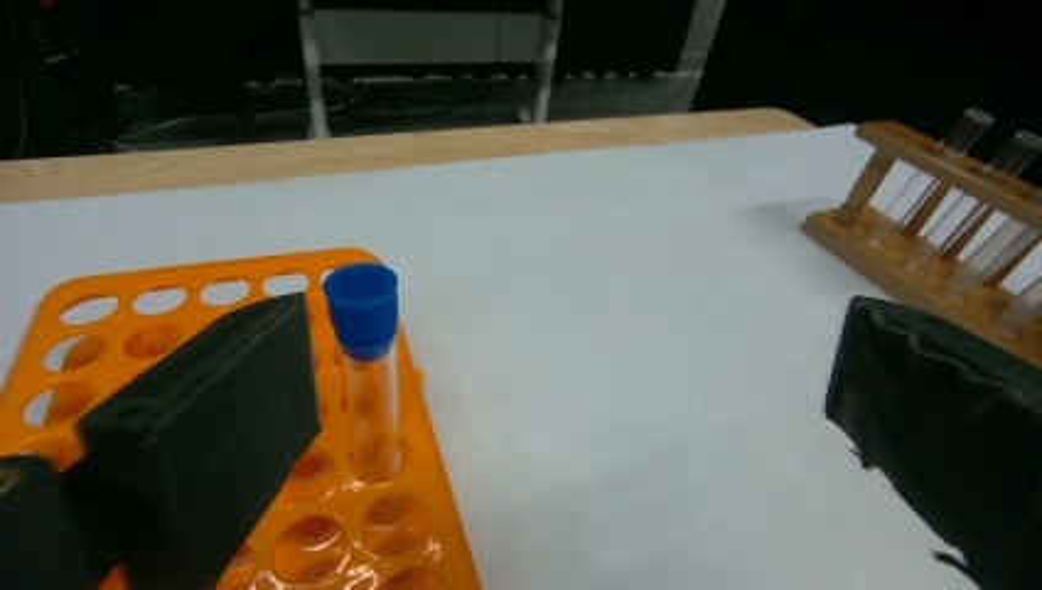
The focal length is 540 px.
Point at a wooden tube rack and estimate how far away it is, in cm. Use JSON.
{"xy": [836, 227], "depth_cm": 38.5}
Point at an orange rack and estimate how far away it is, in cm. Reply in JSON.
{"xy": [350, 534], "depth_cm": 14.5}
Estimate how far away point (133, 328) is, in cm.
19.2
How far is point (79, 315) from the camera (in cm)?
21.0
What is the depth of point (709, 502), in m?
0.221
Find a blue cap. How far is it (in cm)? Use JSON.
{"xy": [360, 286], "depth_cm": 12.2}
